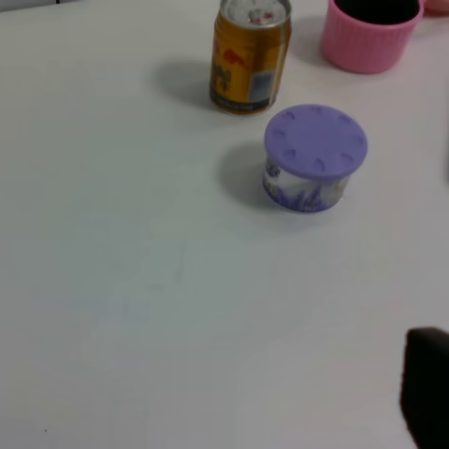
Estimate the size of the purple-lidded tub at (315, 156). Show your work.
Real size ~ 8.6 cm
Edges: (314, 212), (317, 105)
Apparent size = sqrt((317 - 314)**2 + (212 - 105)**2) = 107 px
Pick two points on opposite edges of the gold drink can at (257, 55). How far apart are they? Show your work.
Real size ~ 6.4 cm
Edges: (212, 52), (285, 58)
Apparent size = sqrt((285 - 212)**2 + (58 - 52)**2) = 73 px
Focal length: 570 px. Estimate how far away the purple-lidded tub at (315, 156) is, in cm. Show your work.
Distance = focal length * real size / apparent size = 570 * 8.6 / 107 = 45.8 cm
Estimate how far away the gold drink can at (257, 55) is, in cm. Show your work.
Distance = focal length * real size / apparent size = 570 * 6.4 / 73 = 50.0 cm
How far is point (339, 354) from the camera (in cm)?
38.8
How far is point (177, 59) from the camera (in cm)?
59.7
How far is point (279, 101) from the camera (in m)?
0.554
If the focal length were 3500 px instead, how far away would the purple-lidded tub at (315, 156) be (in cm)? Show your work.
Distance = focal length * real size / apparent size = 3500 * 8.6 / 107 = 281.3 cm
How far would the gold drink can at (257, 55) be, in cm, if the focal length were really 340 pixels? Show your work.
Distance = focal length * real size / apparent size = 340 * 6.4 / 73 = 29.8 cm
